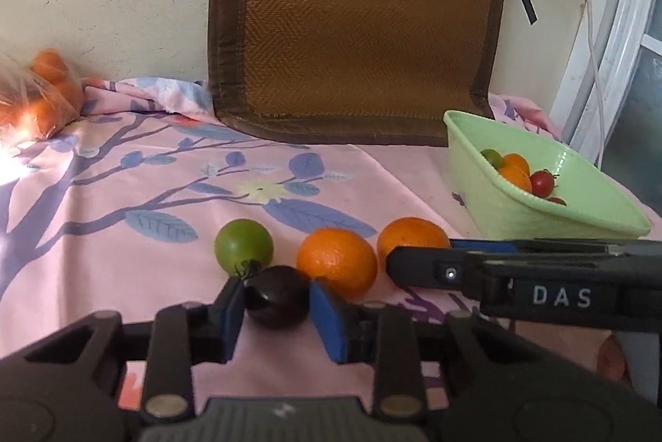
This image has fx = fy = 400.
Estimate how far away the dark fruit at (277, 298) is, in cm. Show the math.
Physical size ≈ 2.5 cm
Edge pixels: (277, 266), (277, 328)
Size in the image = 328 - 266 = 62 px
Distance = focal length * physical size / size in the image = 400 * 2.5 / 62 = 16.1 cm
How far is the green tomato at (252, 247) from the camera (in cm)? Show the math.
Physical size ≈ 2.7 cm
Edge pixels: (214, 247), (273, 247)
Size in the image = 273 - 214 = 59 px
Distance = focal length * physical size / size in the image = 400 * 2.7 / 59 = 18.3 cm
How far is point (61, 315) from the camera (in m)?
0.143
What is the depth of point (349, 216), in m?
0.251
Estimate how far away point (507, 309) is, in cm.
12.4
